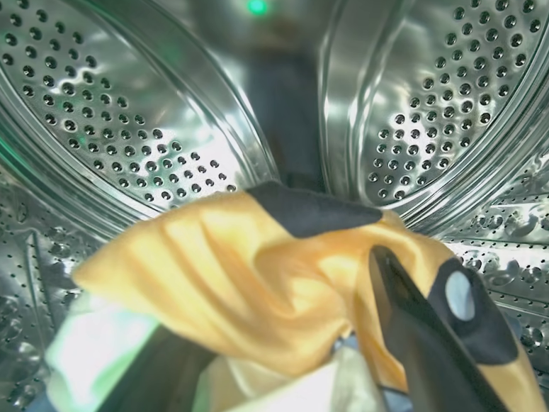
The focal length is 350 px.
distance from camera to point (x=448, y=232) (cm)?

Along the camera's viewing axis, point (x=448, y=232) is 32.8 cm out.

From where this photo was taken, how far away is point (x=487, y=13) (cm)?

From where the picture was taken, point (x=487, y=13) is about 25.8 cm away.

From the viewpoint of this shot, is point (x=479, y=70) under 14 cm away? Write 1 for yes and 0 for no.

0

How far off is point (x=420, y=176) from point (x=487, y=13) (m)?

Going straight from point (x=487, y=13) to point (x=420, y=176) covers 0.150 m.

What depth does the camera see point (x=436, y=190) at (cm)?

The distance between the lens and point (x=436, y=190) is 33.0 cm.

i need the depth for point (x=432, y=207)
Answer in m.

Relative to the camera, point (x=432, y=207) sits at a depth of 0.336 m.

